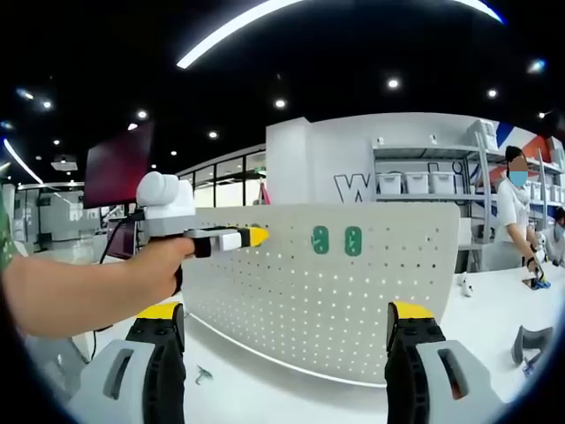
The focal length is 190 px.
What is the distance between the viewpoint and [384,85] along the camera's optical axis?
6.549 feet

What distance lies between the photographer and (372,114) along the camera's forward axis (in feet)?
7.56

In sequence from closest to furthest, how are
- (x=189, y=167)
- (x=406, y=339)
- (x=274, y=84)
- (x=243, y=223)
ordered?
(x=406, y=339), (x=243, y=223), (x=274, y=84), (x=189, y=167)

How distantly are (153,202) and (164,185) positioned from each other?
24mm

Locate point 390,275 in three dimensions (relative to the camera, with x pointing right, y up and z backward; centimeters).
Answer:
(15.4, -8.3, -23.4)

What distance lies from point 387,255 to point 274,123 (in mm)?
3660

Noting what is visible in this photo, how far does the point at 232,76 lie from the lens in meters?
2.11

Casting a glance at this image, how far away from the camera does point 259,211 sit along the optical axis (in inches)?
13.61

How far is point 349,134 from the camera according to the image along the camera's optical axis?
250.2 cm

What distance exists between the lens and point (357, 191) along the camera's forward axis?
2.51 metres

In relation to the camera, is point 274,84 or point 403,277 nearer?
point 403,277

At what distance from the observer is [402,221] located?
0.734 feet

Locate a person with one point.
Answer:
[516, 221]

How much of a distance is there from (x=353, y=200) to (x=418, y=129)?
4.981 feet

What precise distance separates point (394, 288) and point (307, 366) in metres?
0.26

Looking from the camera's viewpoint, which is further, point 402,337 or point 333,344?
point 333,344

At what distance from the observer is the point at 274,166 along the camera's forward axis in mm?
2865

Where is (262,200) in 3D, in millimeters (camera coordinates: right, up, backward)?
(-352, 275, -2870)
